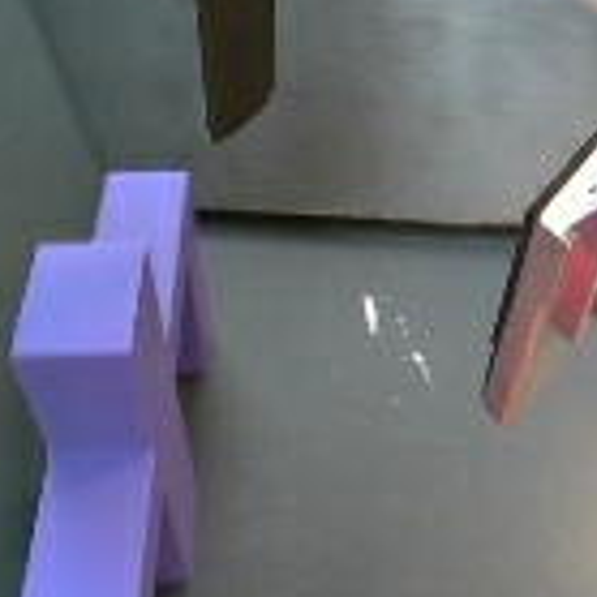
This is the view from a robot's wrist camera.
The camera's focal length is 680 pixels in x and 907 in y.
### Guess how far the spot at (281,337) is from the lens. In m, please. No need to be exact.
approximately 0.30 meters

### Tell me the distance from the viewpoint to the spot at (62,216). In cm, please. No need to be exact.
approximately 30 centimeters

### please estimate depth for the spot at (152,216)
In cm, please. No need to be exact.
approximately 24 centimeters

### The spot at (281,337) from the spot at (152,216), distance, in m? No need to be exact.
approximately 0.08 meters

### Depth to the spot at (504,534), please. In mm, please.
approximately 247 millimeters

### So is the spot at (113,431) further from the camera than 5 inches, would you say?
yes

